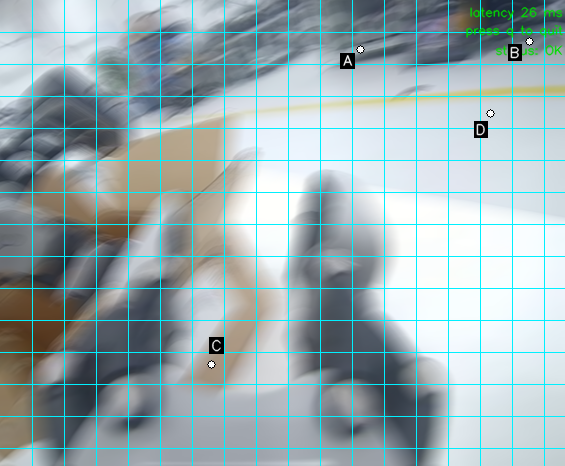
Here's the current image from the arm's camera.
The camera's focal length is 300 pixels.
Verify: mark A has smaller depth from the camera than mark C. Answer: no
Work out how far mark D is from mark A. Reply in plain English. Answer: Looks like 2.16 meters.
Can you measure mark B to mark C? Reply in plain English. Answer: Roughly 3.07 meters in a straight line.
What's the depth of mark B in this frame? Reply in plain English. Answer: I'd say 2.15 meters.
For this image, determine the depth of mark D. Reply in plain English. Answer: That's 1.68 meters.
